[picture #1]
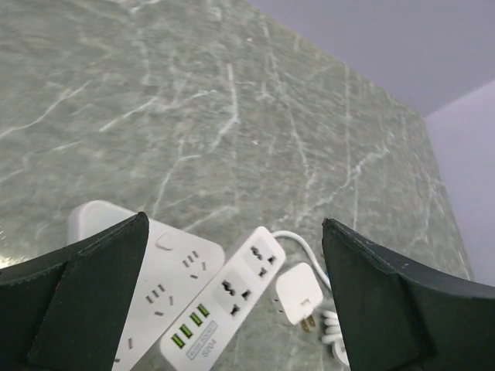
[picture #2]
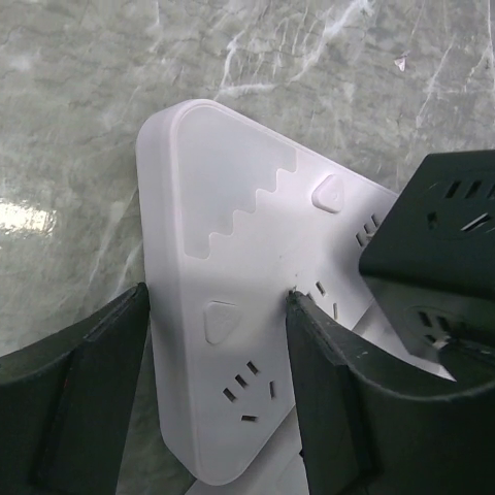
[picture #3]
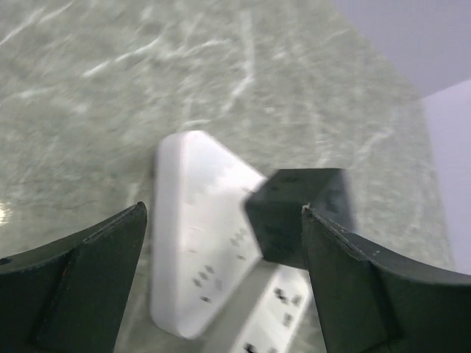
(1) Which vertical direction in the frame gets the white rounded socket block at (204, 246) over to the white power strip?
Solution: down
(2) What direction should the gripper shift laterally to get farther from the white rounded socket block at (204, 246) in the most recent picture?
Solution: right
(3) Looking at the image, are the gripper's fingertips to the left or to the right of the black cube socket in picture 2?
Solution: left
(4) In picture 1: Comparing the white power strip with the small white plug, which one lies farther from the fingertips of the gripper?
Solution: the small white plug
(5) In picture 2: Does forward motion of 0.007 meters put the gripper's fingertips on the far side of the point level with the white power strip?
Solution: no
